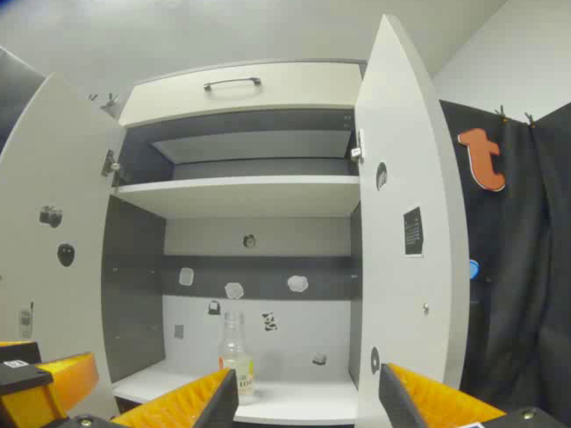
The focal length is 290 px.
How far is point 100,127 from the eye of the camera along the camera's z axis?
16.40 inches

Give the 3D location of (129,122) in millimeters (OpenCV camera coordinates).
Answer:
(-328, -231, 503)

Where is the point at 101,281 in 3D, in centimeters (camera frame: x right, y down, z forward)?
(-35.2, 12.8, 43.6)

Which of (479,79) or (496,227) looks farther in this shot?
(479,79)

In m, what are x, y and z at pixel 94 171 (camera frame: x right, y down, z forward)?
(-0.340, -0.100, 0.415)

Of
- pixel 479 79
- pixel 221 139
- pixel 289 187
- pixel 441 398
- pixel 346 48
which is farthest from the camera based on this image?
pixel 346 48

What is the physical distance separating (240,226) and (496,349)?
36.83 inches

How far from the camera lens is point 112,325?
446mm

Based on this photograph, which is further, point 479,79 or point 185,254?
point 479,79

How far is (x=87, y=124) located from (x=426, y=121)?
1.628 feet

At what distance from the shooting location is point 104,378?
35.2 centimetres

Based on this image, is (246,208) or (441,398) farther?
(246,208)

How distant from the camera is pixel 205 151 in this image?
0.690 meters

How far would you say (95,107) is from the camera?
38.8 cm

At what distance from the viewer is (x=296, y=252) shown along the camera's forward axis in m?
0.733

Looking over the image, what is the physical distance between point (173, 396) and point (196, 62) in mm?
2072

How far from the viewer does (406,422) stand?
75 millimetres

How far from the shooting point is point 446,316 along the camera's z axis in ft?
0.487

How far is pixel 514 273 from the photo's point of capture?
66.5cm

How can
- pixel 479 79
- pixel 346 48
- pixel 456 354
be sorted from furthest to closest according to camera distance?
pixel 346 48 → pixel 479 79 → pixel 456 354

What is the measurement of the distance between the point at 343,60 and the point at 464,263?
55.8 centimetres

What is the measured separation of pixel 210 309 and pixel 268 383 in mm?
276

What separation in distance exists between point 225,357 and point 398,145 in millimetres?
474
